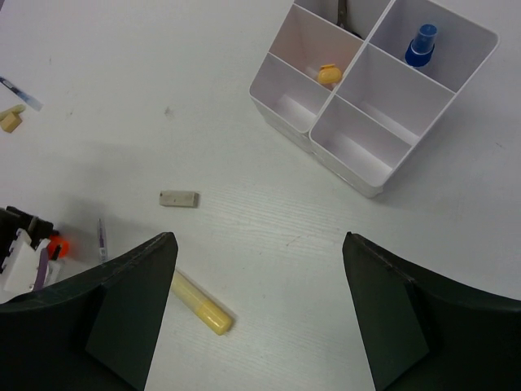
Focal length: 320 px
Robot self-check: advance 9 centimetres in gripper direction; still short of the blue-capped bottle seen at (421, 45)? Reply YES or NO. YES
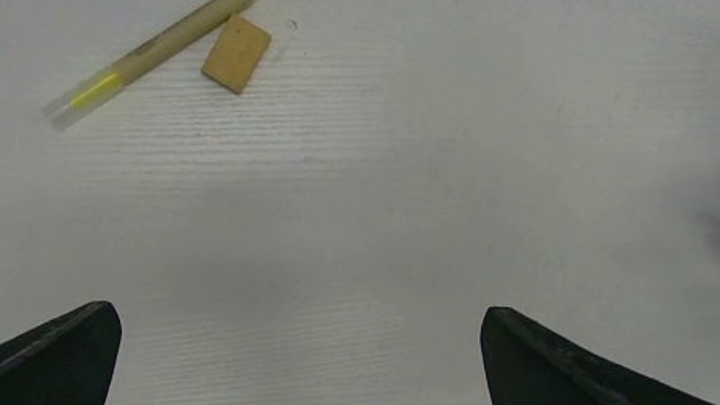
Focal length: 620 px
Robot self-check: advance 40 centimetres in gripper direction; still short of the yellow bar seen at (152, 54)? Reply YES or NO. NO
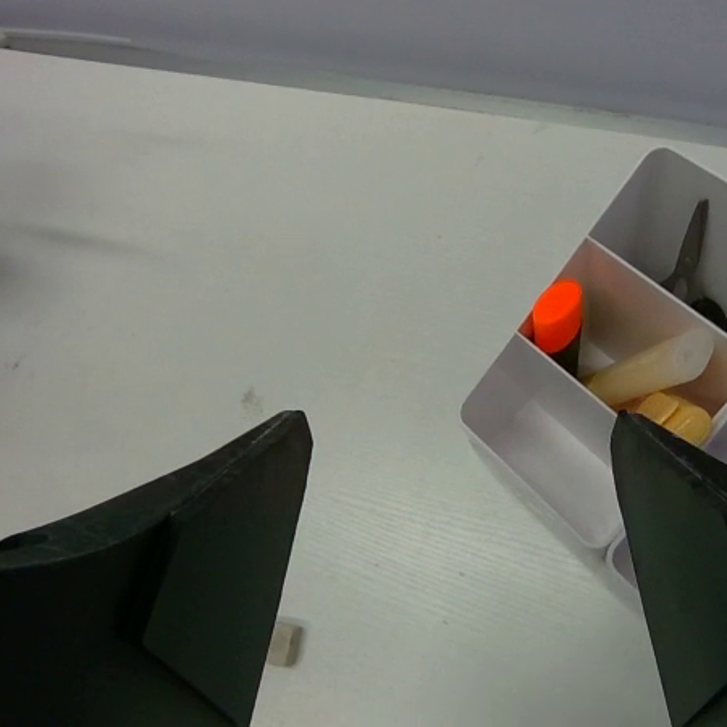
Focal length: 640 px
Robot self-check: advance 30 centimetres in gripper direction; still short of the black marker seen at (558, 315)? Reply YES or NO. NO
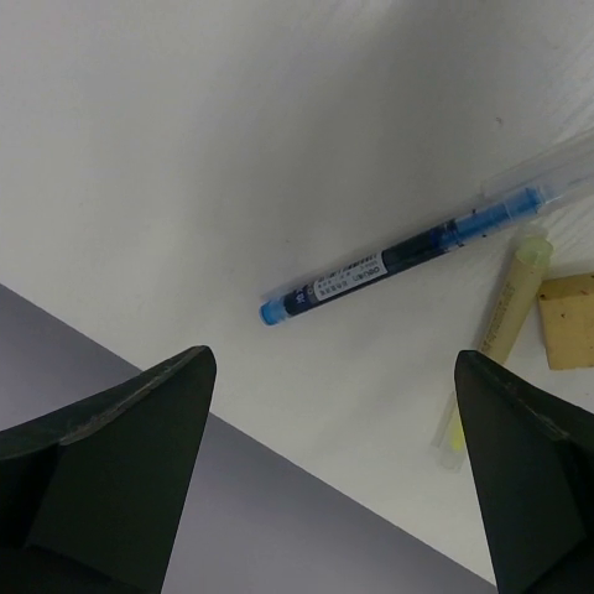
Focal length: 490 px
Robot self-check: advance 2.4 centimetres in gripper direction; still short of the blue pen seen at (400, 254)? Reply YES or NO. YES
